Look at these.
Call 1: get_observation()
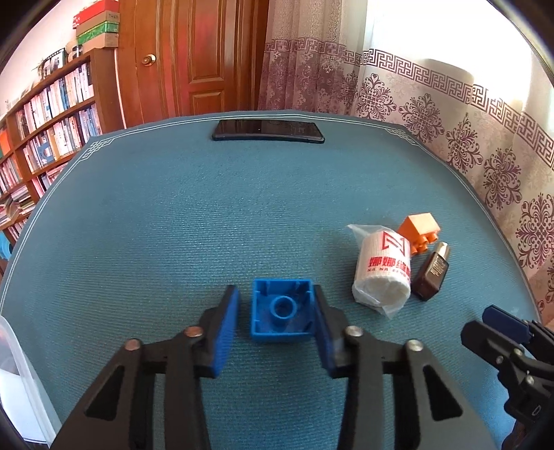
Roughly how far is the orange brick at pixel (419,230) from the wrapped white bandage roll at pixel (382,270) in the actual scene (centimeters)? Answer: Estimated: 6.2 centimeters.
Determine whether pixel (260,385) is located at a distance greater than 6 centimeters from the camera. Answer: Yes.
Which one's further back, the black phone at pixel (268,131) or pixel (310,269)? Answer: Farther: the black phone at pixel (268,131)
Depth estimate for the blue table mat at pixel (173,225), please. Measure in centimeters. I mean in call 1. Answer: It's about 16.5 centimeters away.
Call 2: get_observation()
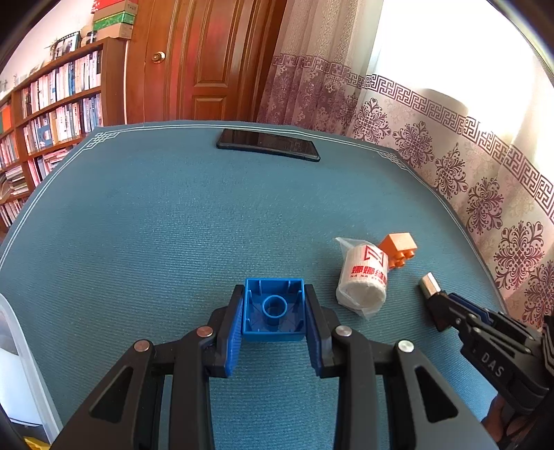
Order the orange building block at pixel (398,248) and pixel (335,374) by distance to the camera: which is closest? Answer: Pixel (335,374) is closer.
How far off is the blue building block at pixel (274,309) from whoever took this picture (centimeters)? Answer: About 11.2 centimeters.
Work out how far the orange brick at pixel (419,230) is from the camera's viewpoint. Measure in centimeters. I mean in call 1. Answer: About 13.3 centimeters from the camera.
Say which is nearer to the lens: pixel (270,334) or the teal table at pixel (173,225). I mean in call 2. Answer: Pixel (270,334) is in front.
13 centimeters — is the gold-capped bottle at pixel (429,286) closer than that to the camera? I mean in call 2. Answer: No.
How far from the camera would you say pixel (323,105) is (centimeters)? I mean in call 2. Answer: Close to 59.4 centimeters.
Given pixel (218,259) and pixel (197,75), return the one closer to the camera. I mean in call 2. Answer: That would be pixel (218,259).
